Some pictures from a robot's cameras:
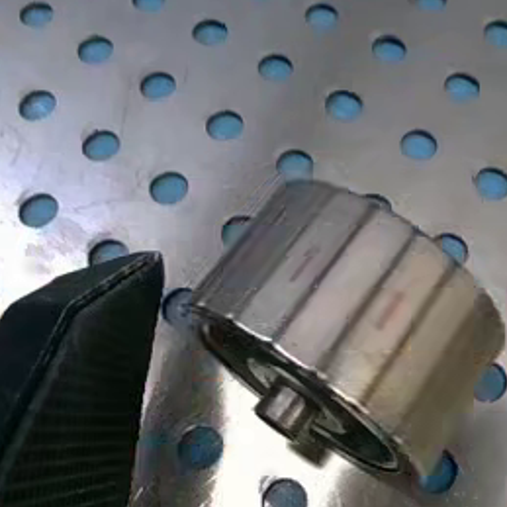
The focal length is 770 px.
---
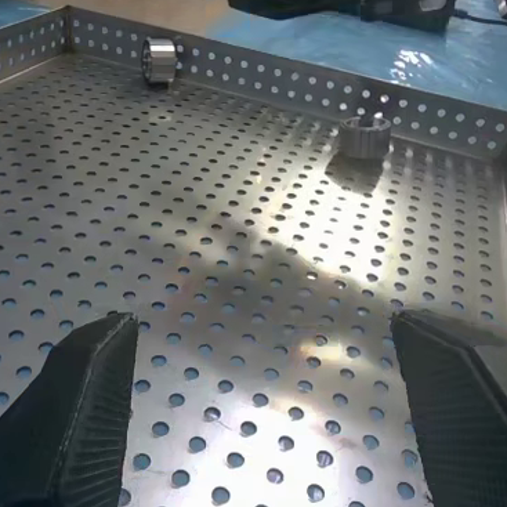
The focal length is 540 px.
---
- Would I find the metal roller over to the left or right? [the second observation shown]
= left
